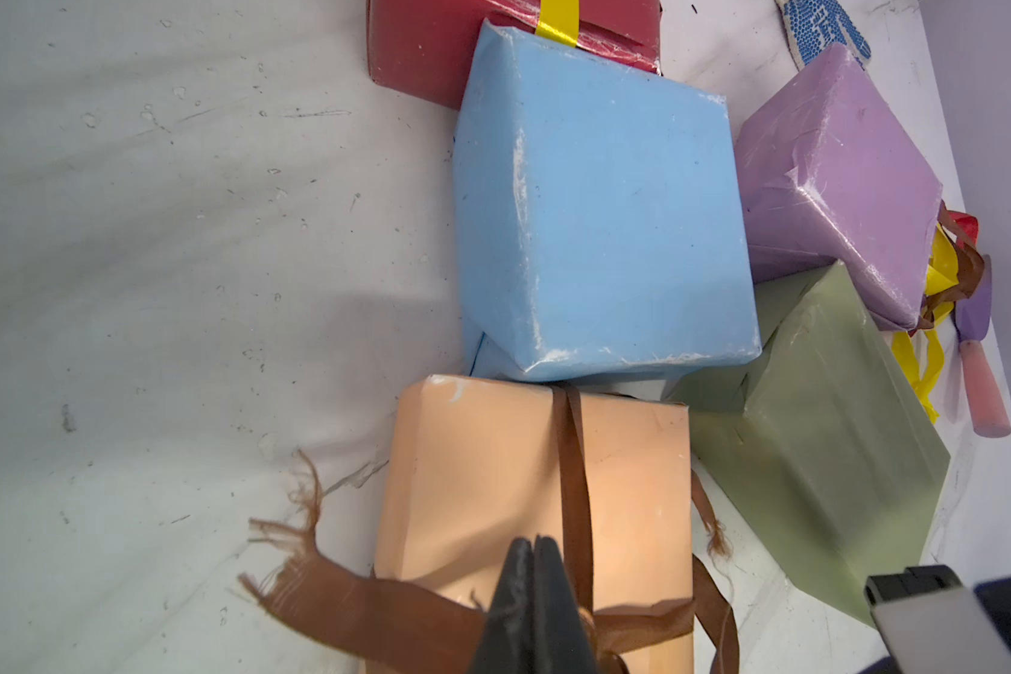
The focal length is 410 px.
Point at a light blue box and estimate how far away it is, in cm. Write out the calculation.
Position in the image: (606, 282)
Edge pixels: (597, 57), (612, 372)
Span in the image = √((612 - 597)² + (372 - 57)²) = 315 px
Physical span ≈ 12.9 cm
Depth = focal length × physical span / span in the image = 410 × 12.9 / 315 = 16.8 cm
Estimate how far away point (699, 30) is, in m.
0.336
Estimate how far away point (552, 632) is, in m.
0.067
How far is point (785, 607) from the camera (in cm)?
28.9
